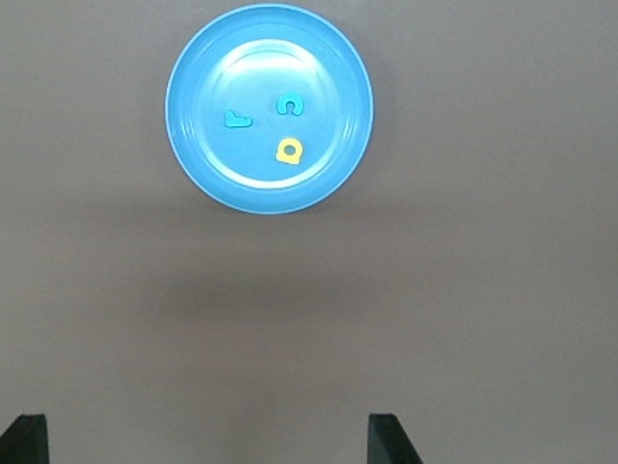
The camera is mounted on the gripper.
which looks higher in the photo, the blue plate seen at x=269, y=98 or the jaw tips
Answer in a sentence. In the photo, the blue plate seen at x=269, y=98 appears higher than the jaw tips.
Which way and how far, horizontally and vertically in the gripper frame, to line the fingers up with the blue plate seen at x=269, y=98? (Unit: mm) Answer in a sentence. Aligning the claw with the blue plate seen at x=269, y=98 in the gripper frame takes 35 millimetres right and 149 millimetres up.
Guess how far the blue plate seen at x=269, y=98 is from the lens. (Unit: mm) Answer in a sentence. By my estimate, the blue plate seen at x=269, y=98 is 534 millimetres from the camera.
